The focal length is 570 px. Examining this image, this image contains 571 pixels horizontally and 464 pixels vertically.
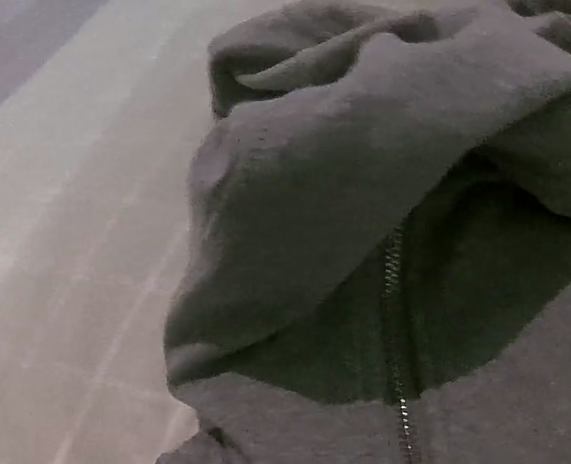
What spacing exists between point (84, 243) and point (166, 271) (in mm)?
52

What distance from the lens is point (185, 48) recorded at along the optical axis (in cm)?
39.4

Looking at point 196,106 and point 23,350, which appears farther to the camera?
point 196,106

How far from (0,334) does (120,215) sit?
83 mm

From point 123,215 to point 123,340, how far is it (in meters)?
0.076

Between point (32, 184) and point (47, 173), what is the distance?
11mm

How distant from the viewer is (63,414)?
209mm

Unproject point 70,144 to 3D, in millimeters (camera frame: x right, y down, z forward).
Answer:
(-132, -58, 336)

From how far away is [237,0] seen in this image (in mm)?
438

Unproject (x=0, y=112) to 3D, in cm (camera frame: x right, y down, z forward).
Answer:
(-21.2, -9.8, 38.6)

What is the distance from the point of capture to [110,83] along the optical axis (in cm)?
37.8

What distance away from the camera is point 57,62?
41.9 cm

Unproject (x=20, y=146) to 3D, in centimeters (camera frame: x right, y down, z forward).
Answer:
(-17.3, -6.3, 34.7)

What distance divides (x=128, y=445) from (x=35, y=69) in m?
0.342

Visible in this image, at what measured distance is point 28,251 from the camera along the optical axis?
0.276 m

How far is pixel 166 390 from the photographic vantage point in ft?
0.689

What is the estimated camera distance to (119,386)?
21.4cm

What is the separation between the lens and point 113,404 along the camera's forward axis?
0.209 metres

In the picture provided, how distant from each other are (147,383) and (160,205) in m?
0.100
